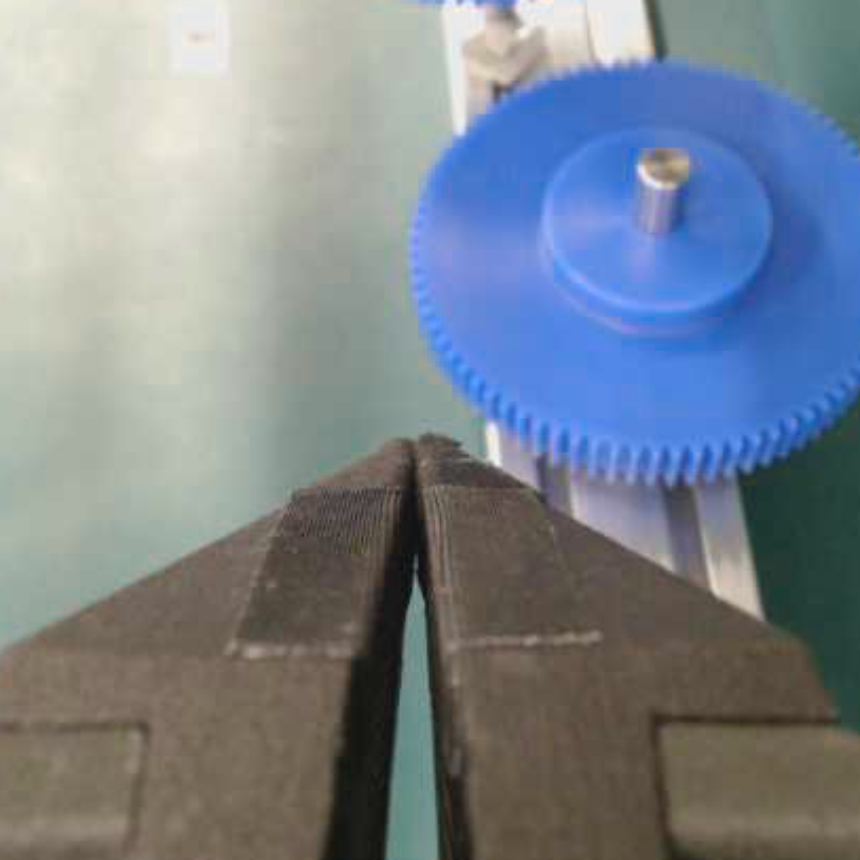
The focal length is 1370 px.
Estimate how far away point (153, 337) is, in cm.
39.0
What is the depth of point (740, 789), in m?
0.082
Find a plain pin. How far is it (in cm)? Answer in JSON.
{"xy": [666, 165], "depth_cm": 31.1}
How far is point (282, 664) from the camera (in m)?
0.091
